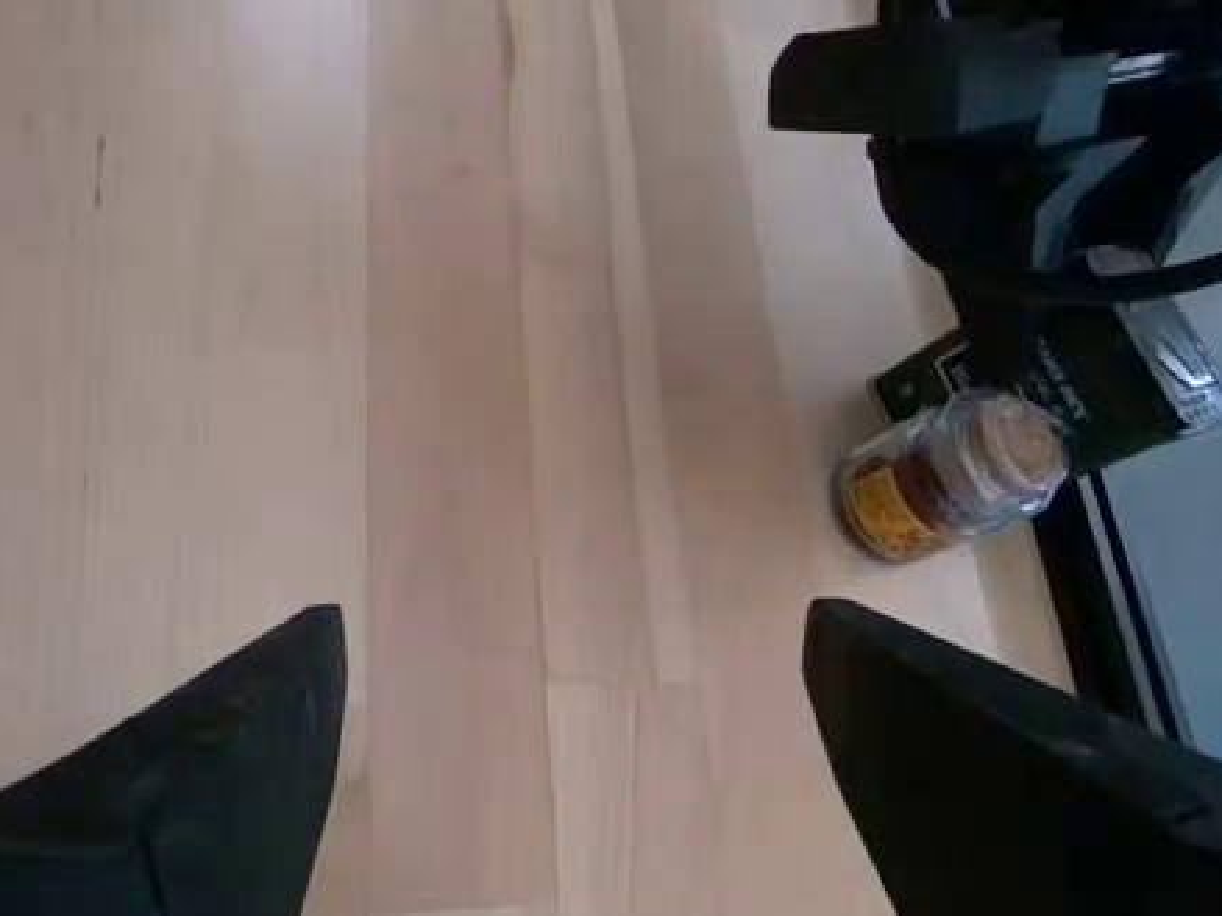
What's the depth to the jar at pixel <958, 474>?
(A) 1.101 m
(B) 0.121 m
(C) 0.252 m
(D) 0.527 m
C
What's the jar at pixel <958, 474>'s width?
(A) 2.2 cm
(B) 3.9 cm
B
